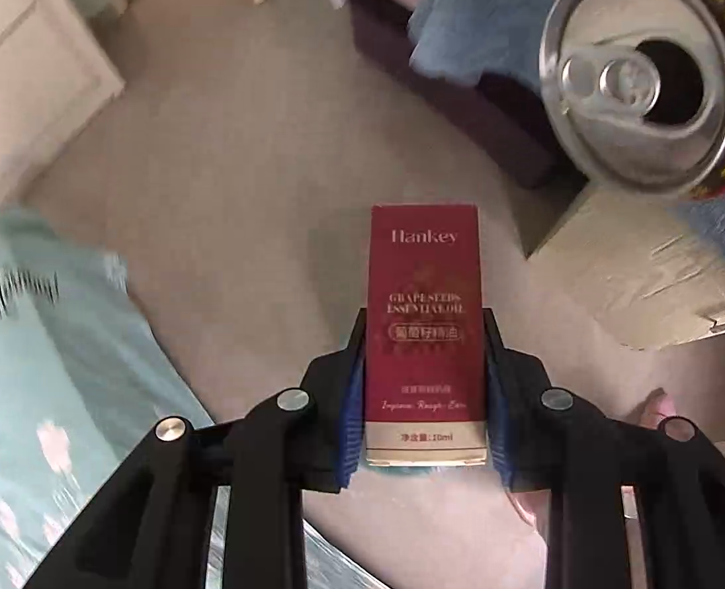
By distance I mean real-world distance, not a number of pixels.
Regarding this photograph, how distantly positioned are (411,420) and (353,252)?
2.731 ft

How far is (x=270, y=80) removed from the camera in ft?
3.45

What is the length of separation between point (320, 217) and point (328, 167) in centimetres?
13.5

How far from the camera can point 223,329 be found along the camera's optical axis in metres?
0.91

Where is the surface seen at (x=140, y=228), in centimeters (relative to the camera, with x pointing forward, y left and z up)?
(98.5, 61.1, 15.2)

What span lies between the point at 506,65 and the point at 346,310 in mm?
660

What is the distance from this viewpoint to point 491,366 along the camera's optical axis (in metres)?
0.10

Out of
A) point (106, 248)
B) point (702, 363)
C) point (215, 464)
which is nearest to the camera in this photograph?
point (215, 464)

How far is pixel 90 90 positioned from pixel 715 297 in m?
1.69

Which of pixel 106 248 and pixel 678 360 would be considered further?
pixel 106 248

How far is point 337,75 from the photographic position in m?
1.03

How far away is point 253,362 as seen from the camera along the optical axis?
2.907 ft

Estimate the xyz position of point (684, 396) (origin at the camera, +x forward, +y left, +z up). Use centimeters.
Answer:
(76.4, -77.7, -29.7)

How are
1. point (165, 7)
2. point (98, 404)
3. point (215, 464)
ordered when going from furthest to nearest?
point (165, 7), point (98, 404), point (215, 464)

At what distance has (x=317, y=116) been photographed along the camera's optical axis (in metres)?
1.01

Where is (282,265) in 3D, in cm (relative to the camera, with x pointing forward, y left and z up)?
(92.9, 18.6, 6.3)

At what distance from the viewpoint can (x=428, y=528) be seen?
78.0cm

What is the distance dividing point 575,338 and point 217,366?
0.81 metres

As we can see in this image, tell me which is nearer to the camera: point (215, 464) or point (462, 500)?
point (215, 464)

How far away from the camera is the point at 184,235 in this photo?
96.9 cm

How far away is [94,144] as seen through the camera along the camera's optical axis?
107.7 cm

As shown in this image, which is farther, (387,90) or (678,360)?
(387,90)

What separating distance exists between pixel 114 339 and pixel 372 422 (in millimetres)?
750
